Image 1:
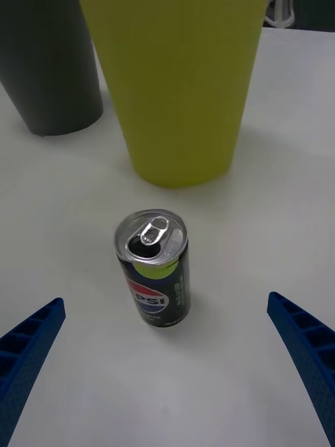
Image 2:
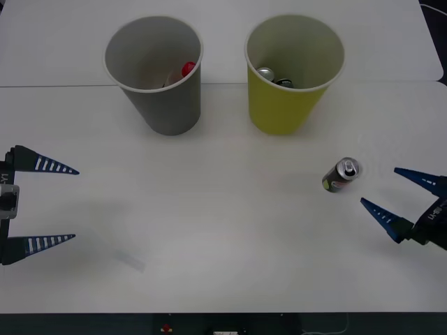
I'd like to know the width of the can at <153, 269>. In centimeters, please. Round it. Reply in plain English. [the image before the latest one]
The can at <153, 269> has a width of 5 centimeters.
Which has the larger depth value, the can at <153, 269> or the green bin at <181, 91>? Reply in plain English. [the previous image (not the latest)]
Of the can at <153, 269> and the green bin at <181, 91>, the one with the larger depth is the green bin.
